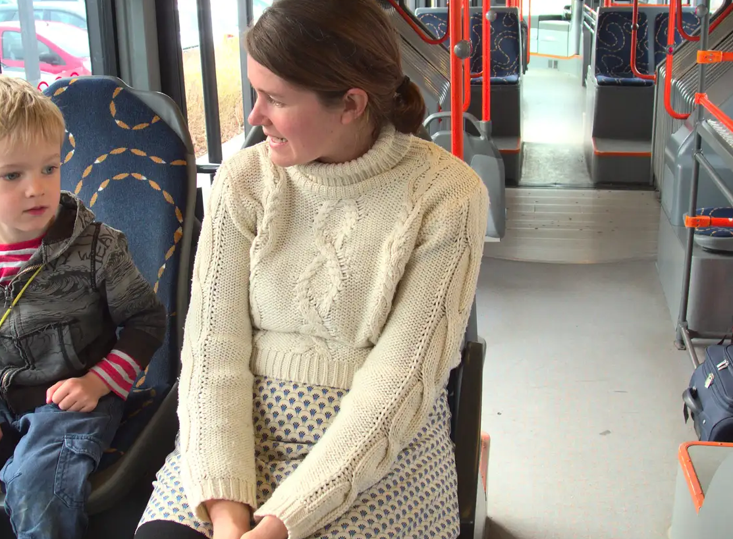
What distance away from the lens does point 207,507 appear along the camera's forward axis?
145cm

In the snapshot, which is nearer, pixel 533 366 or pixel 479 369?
pixel 479 369

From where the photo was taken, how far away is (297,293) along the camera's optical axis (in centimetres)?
159

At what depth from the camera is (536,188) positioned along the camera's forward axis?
21.3ft

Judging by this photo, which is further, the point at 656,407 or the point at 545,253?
the point at 545,253

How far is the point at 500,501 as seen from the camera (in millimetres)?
2863

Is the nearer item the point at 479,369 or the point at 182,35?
the point at 479,369

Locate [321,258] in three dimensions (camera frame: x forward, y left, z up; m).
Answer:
(1.59, 0.08, 0.02)

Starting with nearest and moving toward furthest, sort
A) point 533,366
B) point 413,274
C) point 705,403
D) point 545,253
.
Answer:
1. point 413,274
2. point 705,403
3. point 533,366
4. point 545,253

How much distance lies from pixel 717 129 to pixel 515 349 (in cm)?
125

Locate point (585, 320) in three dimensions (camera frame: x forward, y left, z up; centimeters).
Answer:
(433, -105, -24)

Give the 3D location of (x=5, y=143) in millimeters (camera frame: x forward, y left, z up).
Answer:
(1623, 675, 235)

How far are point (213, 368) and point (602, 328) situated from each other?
9.84 ft

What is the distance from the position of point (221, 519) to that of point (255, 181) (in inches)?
24.5

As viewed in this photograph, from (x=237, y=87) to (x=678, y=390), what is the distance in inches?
91.0

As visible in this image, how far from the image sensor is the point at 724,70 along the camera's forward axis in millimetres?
5750

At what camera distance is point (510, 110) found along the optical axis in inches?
281

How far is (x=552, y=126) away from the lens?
365 inches

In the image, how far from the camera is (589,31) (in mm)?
10758

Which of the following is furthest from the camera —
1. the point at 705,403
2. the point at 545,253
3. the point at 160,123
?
the point at 545,253

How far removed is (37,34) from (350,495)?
1.80m

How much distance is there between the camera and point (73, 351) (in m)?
1.77

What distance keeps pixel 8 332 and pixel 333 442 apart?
28.6 inches
